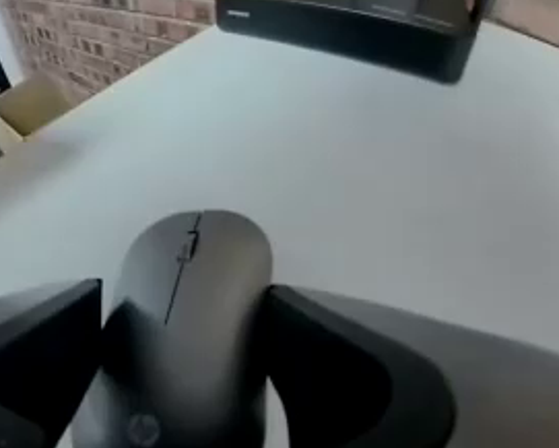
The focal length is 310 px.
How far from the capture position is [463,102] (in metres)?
0.239

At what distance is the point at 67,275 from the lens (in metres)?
0.127

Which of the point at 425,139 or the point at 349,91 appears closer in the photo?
the point at 425,139

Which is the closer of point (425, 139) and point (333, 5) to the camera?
point (425, 139)

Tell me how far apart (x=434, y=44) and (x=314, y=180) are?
0.166 metres

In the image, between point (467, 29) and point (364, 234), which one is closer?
point (364, 234)

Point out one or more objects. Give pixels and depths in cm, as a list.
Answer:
- black mouse [180, 389]: 8.6 cm
- white table [448, 195]: 18.2 cm

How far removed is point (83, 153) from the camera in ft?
0.551

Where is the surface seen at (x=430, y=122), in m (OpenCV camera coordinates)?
(0.111, -0.066, 0.218)

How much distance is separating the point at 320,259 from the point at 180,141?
10.9cm

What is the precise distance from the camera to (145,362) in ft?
0.290

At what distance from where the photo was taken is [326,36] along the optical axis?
251mm

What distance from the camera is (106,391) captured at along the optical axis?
87 mm

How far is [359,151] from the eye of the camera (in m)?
0.195

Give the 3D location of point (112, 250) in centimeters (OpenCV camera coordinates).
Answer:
(-7.8, 1.6, 13.8)

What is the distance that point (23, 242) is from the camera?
0.426 feet

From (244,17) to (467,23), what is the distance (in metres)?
0.208

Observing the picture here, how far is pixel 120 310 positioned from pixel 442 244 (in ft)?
0.491
